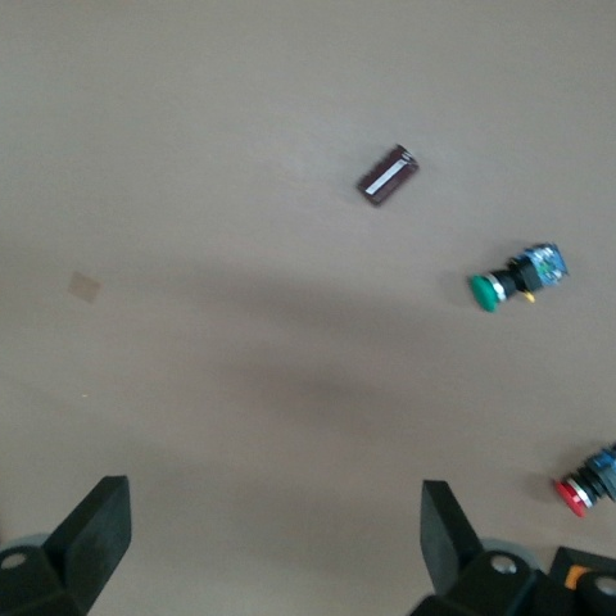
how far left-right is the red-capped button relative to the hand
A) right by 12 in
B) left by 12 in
A) right by 12 in
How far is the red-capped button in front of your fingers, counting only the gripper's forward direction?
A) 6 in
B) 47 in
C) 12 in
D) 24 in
C) 12 in
